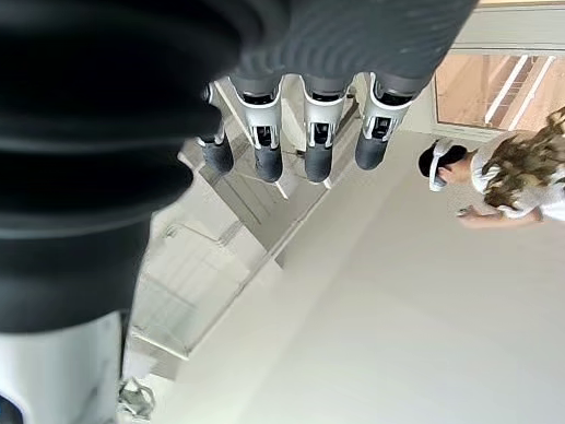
### Depth of the surface at (x=528, y=311) from the viewer? Round it.
4 feet.

### Who's closer to the camera, the surface at (x=94, y=278) or the surface at (x=432, y=315)?
The surface at (x=94, y=278).

### The surface at (x=340, y=422) — depth? Round it.
4 feet.

### How far into the scene is the surface at (x=355, y=367), counting from the camera? Round it.
5 feet.

